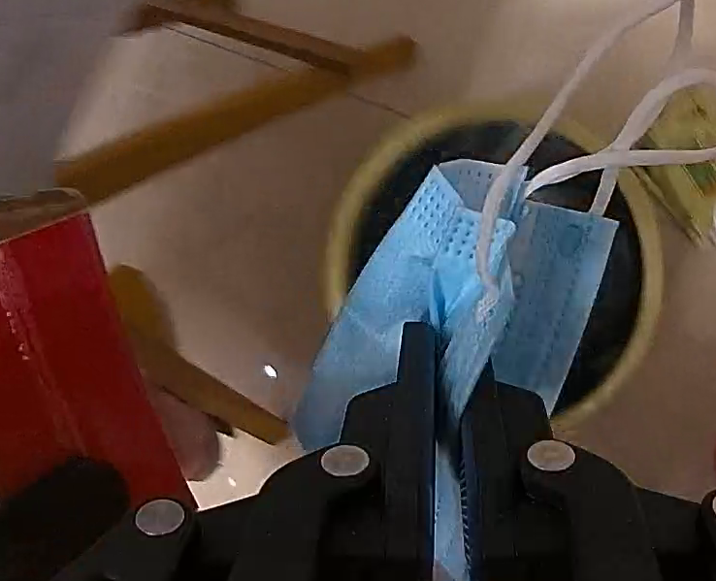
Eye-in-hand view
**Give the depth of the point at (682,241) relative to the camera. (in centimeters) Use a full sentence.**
The camera sees the point at (682,241) at a depth of 54.6 centimeters.

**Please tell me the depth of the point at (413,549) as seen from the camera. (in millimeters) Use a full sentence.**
The point at (413,549) sits 71 millimeters from the camera.

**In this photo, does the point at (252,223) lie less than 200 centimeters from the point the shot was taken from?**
yes

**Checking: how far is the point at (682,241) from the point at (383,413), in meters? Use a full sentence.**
Taking depth into account, the point at (682,241) and the point at (383,413) are 0.560 meters apart.

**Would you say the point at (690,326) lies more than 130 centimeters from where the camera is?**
no

